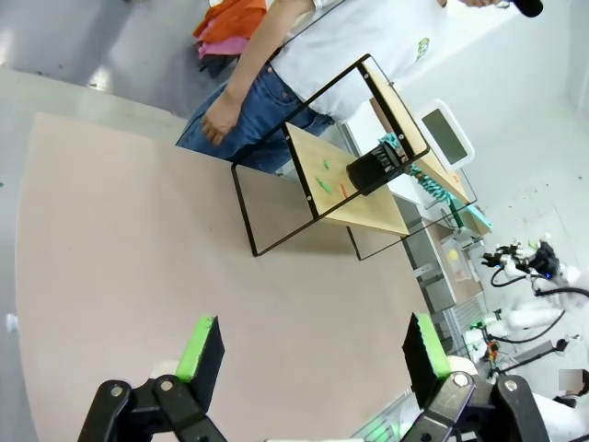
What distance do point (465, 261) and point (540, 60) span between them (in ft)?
6.516

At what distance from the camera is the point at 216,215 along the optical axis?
0.591 m

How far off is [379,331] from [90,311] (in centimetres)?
68.8

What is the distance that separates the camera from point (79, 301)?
1.122 feet

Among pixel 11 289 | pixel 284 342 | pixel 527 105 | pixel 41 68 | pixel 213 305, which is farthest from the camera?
pixel 527 105

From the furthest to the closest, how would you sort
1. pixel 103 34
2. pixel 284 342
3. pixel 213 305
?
1. pixel 103 34
2. pixel 284 342
3. pixel 213 305

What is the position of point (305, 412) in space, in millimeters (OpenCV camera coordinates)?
(18, 323, 518)

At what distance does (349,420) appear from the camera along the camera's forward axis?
0.583 m

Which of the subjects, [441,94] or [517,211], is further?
[517,211]

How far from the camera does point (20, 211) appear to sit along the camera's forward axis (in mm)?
323

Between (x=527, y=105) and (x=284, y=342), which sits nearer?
(x=284, y=342)

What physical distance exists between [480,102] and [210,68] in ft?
7.990

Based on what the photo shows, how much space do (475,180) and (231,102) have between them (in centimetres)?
344.2

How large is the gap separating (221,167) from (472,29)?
2113mm

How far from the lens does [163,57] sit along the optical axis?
2200 mm

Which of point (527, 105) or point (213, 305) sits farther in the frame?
point (527, 105)

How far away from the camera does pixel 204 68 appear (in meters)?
2.542

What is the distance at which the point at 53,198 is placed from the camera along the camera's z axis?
36.7 cm

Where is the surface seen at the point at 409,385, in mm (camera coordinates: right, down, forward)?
(312, 434, 801)

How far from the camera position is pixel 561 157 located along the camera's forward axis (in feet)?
8.855

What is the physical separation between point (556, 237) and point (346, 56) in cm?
322.1

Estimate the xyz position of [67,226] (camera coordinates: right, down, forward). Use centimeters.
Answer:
(-29.9, 0.0, 36.9)

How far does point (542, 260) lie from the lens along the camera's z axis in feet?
2.799
